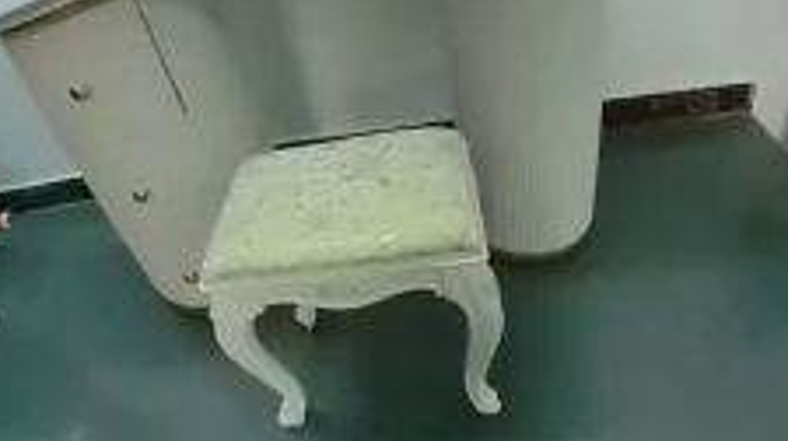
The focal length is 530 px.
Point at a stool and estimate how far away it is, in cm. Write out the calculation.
Position in the image: (341, 222)
Edges: (205, 288), (488, 268)
Size in pixels = √((488 - 205)² + (288 - 268)²) = 284 px
Physical size ≈ 35.9 cm
Depth = focal length × physical size / size in pixels = 530 × 35.9 / 284 = 67.0 cm
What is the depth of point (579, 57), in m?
0.826
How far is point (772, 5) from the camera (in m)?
1.179
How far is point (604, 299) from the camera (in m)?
1.015
